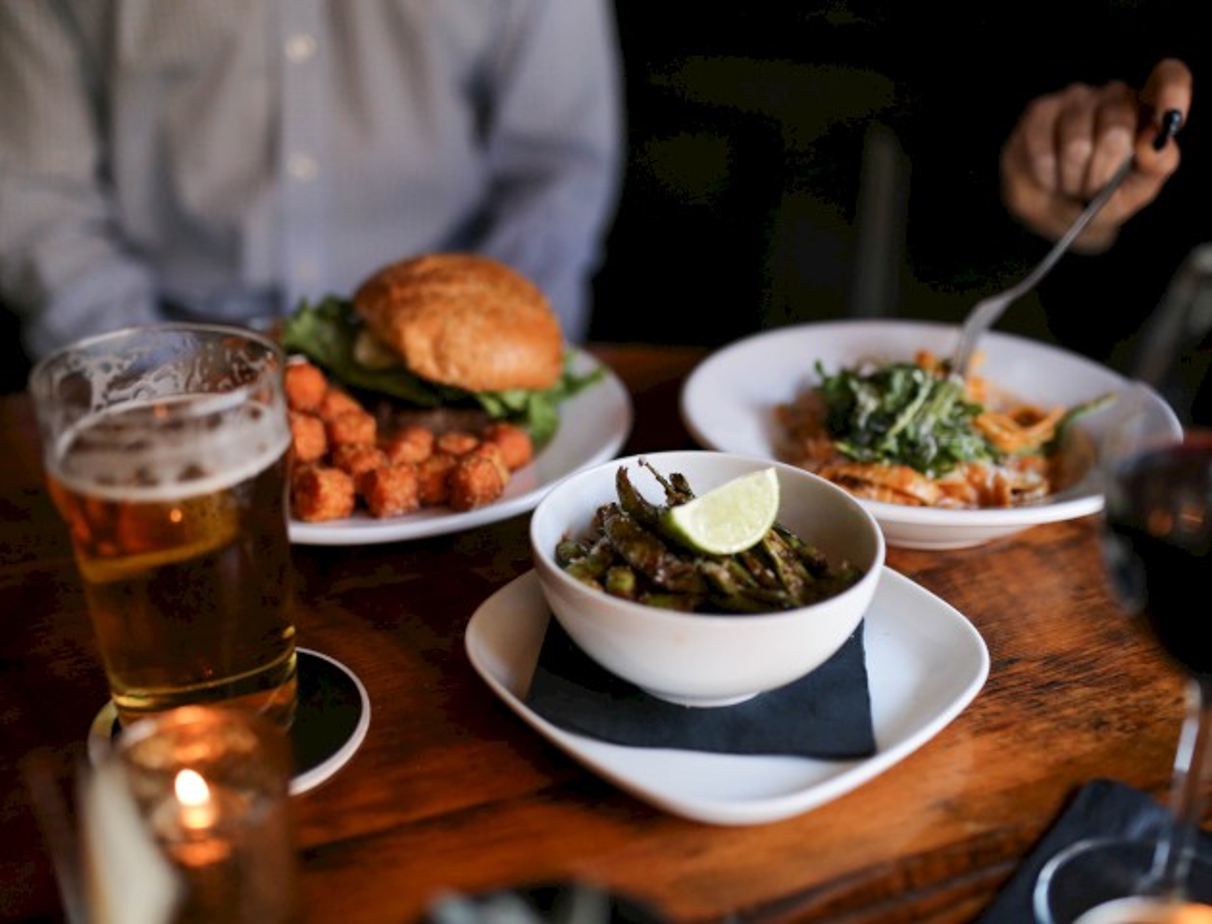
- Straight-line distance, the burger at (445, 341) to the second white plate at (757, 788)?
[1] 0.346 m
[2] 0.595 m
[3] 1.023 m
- [1]
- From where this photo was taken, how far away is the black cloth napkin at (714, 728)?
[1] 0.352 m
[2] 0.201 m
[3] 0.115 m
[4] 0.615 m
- [4]
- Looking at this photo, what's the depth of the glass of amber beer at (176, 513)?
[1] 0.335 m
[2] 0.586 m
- [2]
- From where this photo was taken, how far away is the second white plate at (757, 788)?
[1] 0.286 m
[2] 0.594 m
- [2]
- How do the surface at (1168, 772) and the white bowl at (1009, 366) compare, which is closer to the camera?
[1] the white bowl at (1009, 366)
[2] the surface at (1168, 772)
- [2]
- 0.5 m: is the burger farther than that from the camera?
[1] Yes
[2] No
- [1]
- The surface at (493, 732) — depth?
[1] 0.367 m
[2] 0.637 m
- [2]
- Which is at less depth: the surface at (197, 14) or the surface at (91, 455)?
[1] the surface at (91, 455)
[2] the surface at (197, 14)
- [1]
